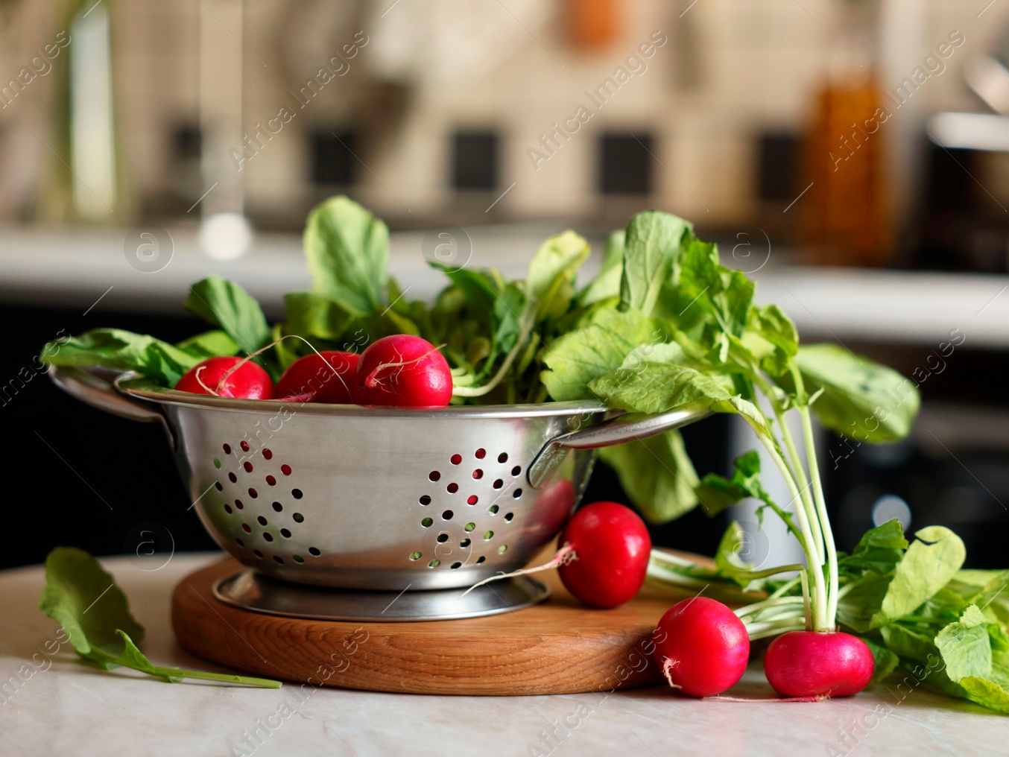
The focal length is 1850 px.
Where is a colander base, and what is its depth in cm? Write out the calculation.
Position in the image: (373, 602)
Edges: (216, 597), (545, 597)
Span in the image = 545 - 216 = 329 px
Actual span ≈ 13.5 cm
Distance = focal length × actual span / span in the image = 1850 × 13.5 / 329 = 75.9 cm
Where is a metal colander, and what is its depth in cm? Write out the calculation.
Position in the image: (375, 486)
Edges: (57, 381), (700, 415)
Span in the image = √((700 - 57)² + (415 - 381)²) = 644 px
Actual span ≈ 25.6 cm
Distance = focal length × actual span / span in the image = 1850 × 25.6 / 644 = 73.5 cm
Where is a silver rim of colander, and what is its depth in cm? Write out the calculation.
Position in the image: (349, 409)
Edges: (117, 387), (607, 409)
Span in the image = √((607 - 117)² + (409 - 387)²) = 490 px
Actual span ≈ 19.1 cm
Distance = focal length × actual span / span in the image = 1850 × 19.1 / 490 = 72.1 cm
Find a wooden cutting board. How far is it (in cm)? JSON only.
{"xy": [447, 647], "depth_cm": 71.6}
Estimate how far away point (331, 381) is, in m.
0.738
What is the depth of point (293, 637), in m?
0.728
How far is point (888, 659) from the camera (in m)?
0.736
